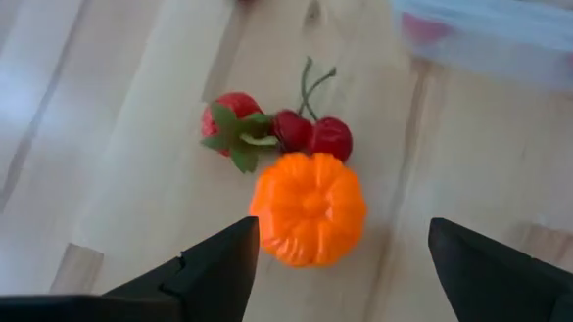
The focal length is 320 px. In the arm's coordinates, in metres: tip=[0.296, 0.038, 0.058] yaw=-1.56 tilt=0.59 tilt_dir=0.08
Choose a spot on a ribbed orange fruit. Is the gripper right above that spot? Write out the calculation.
Ribbed orange fruit: at (309, 210)
Spot straight below the gripper: (343, 234)
Gap right in the image ≈ -0.014 m
Gap up in the image ≈ 0.010 m
Image right, in the arm's axes = (cos(yaw), sin(yaw)) = (cos(-1.56), sin(-1.56)) = (0.011, -1.000)
Image up, in the arm's axes = (-sin(yaw), cos(yaw)) = (1.000, 0.011)
Move = gap right × image right + gap up × image up = -0.014 × (0.011, -1.000) + 0.010 × (1.000, 0.011) = (0.010, 0.014) m
New position = tip + move = (0.296, 0.038) + (0.010, 0.014) = (0.306, 0.052) m
Distance to move = √(0.010² + 0.014²) = 0.017 m
Lined up (within 0.02 m)? 0.017 < 0.02, so yes
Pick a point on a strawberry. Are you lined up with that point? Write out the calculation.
Strawberry: at (230, 117)
Spot straight below the gripper: (343, 234)
Gap right in the image ≈ -0.049 m
Gap up in the image ≈ 0.053 m
Image right, in the arm's axes = (cos(yaw), sin(yaw)) = (cos(-1.56), sin(-1.56)) = (0.011, -1.000)
Image up, in the arm's axes = (-sin(yaw), cos(yaw)) = (1.000, 0.011)
Move = gap right × image right + gap up × image up = -0.049 × (0.011, -1.000) + 0.053 × (1.000, 0.011) = (0.052, 0.050) m
New position = tip + move = (0.296, 0.038) + (0.052, 0.050) = (0.348, 0.088) m
Distance to move = √(0.052² + 0.050²) = 0.072 m
Lined up (within 0.02 m)? 0.072 ≥ 0.02, so no
